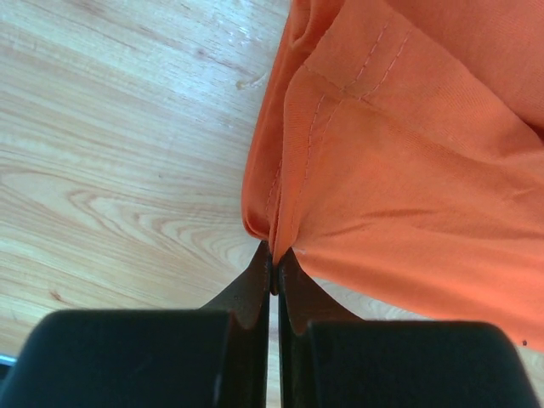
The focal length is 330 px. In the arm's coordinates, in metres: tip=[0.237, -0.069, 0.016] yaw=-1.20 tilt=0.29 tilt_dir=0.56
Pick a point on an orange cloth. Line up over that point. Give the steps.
Orange cloth: pixel (395, 161)
Where the gripper would land: (276, 239)
Offset right in the picture ≈ 0.046 m
Offset up in the picture ≈ 0.042 m
Picture right, in the arm's axes = (cos(yaw), sin(yaw)) = (cos(-1.20), sin(-1.20)) = (0.362, -0.932)
Picture up, in the arm's axes = (-sin(yaw), cos(yaw)) = (0.932, 0.362)
Move = offset right × picture right + offset up × picture up = 0.046 × (0.362, -0.932) + 0.042 × (0.932, 0.362) = (0.056, -0.028) m
Goal = tip + move = (0.237, -0.069) + (0.056, -0.028) = (0.293, -0.097) m
Length of the move = √(0.056² + (-0.028)²) = 0.063 m
Lined up already (within 0.02 m)? 0.063 ≥ 0.02, so no
